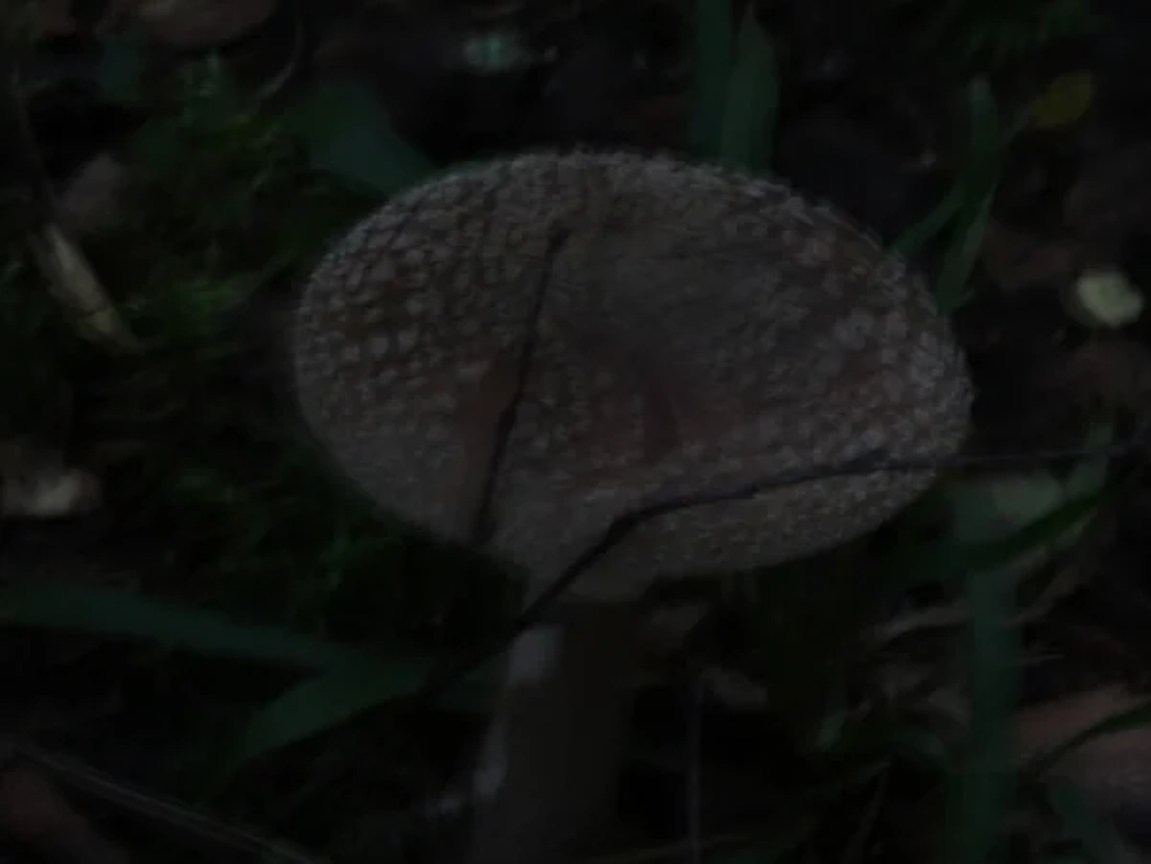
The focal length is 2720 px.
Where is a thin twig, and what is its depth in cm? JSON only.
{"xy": [741, 496], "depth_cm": 36.8}
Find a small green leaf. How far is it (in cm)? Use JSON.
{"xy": [751, 98], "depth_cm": 50.5}
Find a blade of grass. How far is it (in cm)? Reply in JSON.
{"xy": [338, 705], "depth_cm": 44.2}
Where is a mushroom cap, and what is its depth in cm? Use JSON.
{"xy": [622, 365], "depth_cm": 38.6}
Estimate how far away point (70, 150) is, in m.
0.551
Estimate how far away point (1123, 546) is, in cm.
50.0
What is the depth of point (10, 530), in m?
0.495
